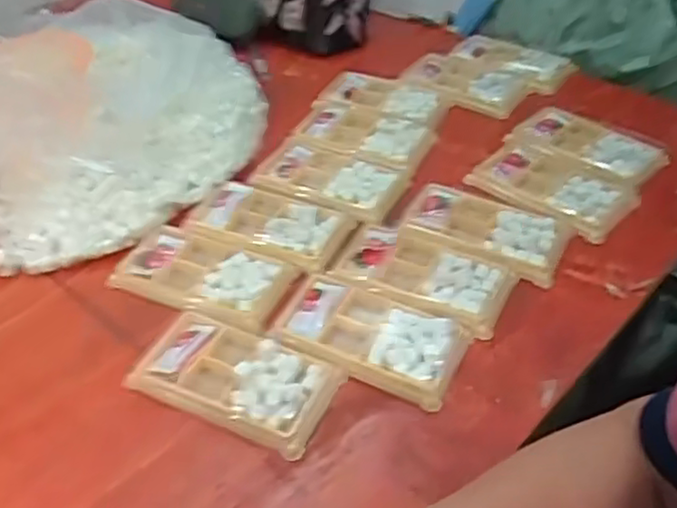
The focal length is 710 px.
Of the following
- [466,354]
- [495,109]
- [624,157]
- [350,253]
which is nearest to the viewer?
[466,354]

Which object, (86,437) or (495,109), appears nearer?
(86,437)

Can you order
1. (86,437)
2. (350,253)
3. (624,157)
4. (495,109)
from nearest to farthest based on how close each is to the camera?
(86,437) < (350,253) < (624,157) < (495,109)

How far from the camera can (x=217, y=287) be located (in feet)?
1.85

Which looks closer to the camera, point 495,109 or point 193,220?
point 193,220

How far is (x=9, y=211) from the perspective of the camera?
0.60 metres

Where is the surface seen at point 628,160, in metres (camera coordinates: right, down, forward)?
(0.271, -0.088, 0.685)

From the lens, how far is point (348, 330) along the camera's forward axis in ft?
1.74

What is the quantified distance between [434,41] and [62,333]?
58.7 cm

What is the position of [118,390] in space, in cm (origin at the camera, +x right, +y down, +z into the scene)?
(-15.8, 9.8, 50.1)

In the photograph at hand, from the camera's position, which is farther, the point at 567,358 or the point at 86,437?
the point at 567,358

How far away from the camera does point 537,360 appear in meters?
0.53

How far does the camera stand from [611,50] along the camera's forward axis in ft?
2.86

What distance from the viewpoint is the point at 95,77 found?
60.7cm

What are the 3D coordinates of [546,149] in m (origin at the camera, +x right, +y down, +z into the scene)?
(0.202, -0.102, 0.705)

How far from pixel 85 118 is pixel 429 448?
393mm

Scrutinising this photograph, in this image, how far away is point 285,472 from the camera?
45.5 centimetres

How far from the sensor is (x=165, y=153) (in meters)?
0.65

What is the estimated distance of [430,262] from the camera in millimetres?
583

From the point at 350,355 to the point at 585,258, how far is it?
22.5cm

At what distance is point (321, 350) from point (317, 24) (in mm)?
482

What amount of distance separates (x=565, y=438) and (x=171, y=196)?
0.40 m

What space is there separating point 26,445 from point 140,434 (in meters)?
0.08
